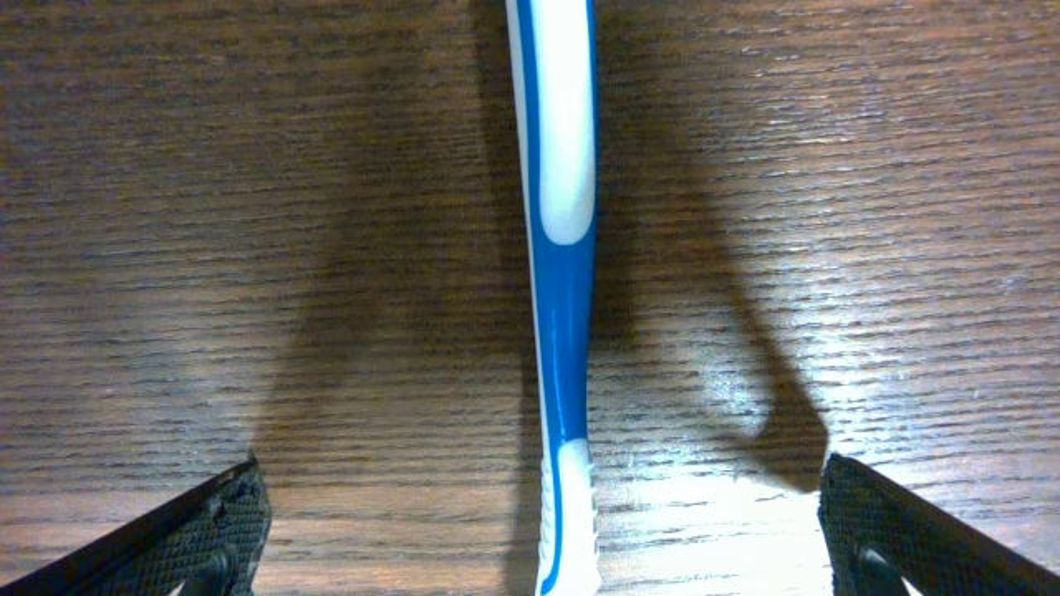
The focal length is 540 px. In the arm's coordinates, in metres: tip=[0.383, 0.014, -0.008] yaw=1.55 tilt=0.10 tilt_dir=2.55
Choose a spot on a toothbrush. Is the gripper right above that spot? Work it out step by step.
Toothbrush: at (550, 24)
Going straight down, the gripper lands at: (523, 480)
Offset right in the image ≈ 0.003 m
Offset up in the image ≈ 0.073 m
Image right, in the arm's axes = (cos(yaw), sin(yaw)) = (cos(1.55), sin(1.55)) = (0.021, 1.000)
Image up, in the arm's axes = (-sin(yaw), cos(yaw)) = (-1.000, 0.021)
Move = offset right × image right + offset up × image up = 0.003 × (0.021, 1.000) + 0.073 × (-1.000, 0.021) = (-0.073, 0.005) m
Goal = tip + move = (0.383, 0.014) + (-0.073, 0.005) = (0.310, 0.019) m
Length of the move = √((-0.073)² + 0.005²) = 0.073 m
Lined up (within 0.02 m)? 0.073 ≥ 0.02, so no
